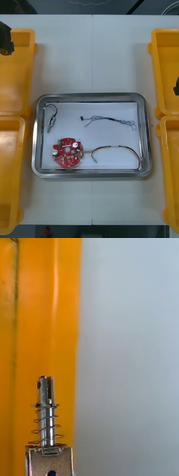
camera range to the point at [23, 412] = 229 mm
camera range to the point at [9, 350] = 236 mm
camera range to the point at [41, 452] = 104 mm
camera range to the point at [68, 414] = 188 mm
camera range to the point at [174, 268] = 297 mm
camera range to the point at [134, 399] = 291 mm
